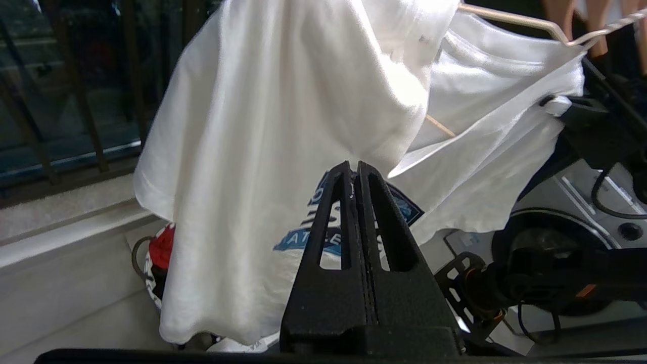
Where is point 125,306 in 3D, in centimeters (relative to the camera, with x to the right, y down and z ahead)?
(-73.7, 45.4, 120.4)

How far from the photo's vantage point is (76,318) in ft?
3.74

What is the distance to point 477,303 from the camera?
0.66 meters

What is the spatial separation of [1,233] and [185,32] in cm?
83.7

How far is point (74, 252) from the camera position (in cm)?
125.4

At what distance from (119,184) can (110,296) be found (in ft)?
1.39

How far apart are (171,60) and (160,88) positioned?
9.9 centimetres

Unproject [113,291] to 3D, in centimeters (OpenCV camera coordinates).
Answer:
(-79.1, 40.7, 122.0)

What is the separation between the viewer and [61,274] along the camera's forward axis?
1.20m

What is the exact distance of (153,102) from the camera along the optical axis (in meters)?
0.97

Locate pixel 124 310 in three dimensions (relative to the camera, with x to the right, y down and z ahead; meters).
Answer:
(-0.737, 0.466, 1.197)

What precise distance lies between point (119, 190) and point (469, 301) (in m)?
1.17

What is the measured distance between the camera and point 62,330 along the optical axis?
1.11 metres

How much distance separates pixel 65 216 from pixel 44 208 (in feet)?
0.22

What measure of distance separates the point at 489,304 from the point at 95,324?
4.178ft

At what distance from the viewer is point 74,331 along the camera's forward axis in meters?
1.12

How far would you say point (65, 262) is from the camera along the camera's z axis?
1225 millimetres

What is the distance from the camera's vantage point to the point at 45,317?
1116 mm
